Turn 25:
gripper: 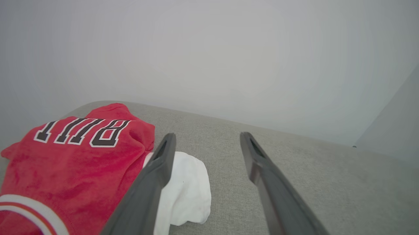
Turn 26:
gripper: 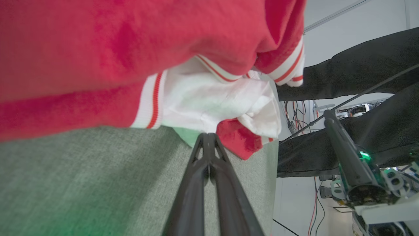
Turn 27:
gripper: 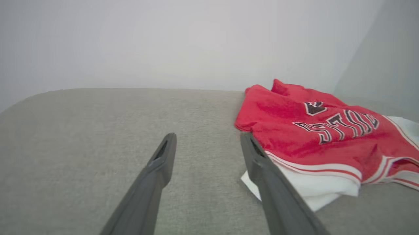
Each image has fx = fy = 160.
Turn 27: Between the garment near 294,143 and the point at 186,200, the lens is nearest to the point at 186,200.
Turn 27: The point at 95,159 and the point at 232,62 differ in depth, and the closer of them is the point at 95,159.
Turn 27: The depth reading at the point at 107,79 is 20 inches.
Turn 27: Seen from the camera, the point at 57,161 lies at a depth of 8 inches.
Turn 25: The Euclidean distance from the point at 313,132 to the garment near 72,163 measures 30 inches.
